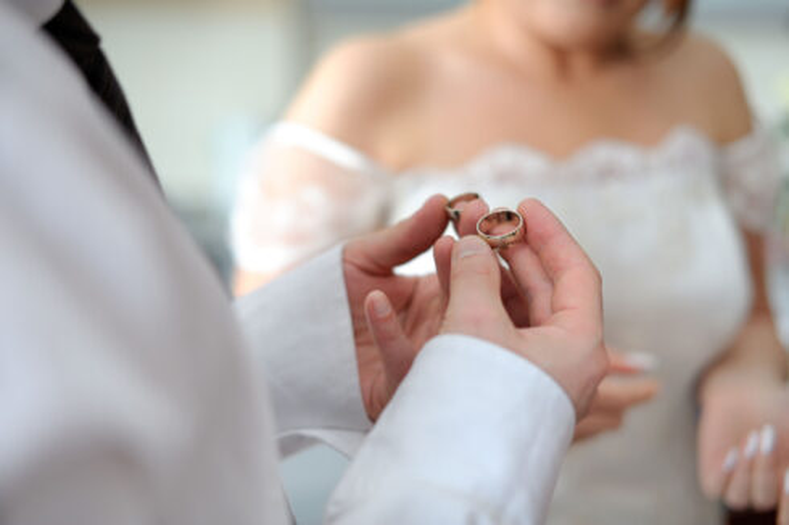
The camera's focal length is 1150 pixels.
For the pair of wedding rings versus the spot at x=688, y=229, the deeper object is the spot at x=688, y=229.
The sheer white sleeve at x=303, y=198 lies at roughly 900 mm from the camera.
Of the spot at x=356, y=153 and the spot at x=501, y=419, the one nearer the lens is the spot at x=501, y=419.
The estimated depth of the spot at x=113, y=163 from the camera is 445 mm.
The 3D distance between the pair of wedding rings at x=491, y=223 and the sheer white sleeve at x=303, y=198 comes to 343 mm.
